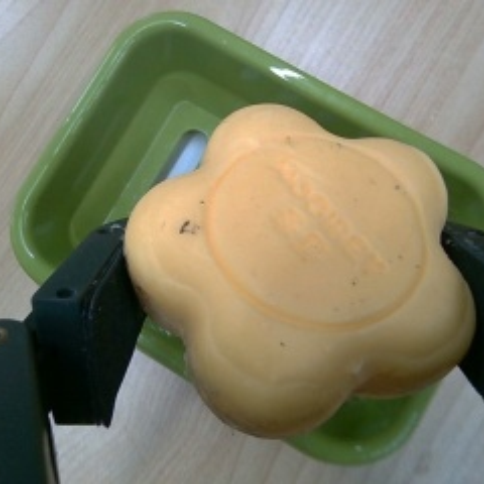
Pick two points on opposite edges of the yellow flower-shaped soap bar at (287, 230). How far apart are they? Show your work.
Actual size ≈ 4.9 cm
Edge pixels: (242, 109), (349, 396)
Size in pixels = √((349 - 242)² + (396 - 109)²) = 306 px
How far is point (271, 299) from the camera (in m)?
0.063
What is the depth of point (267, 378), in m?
0.061
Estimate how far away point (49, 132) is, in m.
0.164
